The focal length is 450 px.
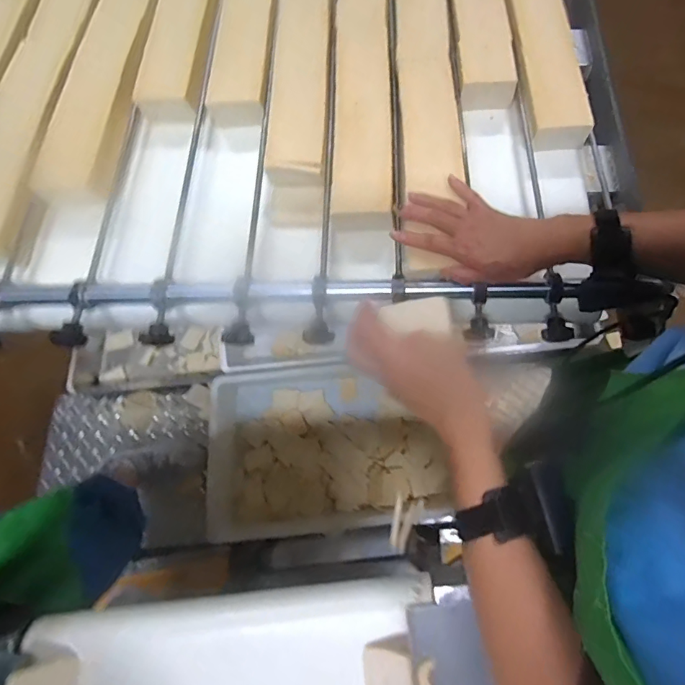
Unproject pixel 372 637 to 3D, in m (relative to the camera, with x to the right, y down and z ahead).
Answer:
(0.040, 0.300, 0.528)

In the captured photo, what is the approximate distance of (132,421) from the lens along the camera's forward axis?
1586 millimetres

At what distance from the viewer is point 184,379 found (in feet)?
5.069

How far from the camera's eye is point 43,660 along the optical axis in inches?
22.42

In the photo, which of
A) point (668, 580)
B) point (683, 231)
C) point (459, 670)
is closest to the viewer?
point (668, 580)

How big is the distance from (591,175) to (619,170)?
1.59 inches

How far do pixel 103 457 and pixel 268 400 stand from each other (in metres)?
0.528

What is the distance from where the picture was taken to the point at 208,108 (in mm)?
633

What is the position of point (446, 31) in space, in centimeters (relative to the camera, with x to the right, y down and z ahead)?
(15.3, -46.2, 58.8)

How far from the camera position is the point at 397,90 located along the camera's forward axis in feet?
1.906

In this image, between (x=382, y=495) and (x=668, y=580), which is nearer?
(x=668, y=580)

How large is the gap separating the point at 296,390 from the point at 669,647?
123.5 centimetres

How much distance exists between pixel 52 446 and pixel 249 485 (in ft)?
2.154

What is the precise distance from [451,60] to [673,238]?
0.402 metres

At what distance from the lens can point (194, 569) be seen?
1418 millimetres

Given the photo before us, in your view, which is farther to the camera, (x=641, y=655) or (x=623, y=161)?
(x=623, y=161)

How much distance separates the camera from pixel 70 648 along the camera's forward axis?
0.578 metres

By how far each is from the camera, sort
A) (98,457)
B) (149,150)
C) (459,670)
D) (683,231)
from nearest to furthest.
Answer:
1. (683,231)
2. (459,670)
3. (149,150)
4. (98,457)

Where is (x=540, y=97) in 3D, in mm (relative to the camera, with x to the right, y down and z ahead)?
(272, -336, 538)

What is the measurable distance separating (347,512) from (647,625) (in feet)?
3.586

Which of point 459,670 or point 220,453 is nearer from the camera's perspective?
point 459,670

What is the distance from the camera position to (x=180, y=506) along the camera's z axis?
1.413m

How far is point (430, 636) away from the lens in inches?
20.50
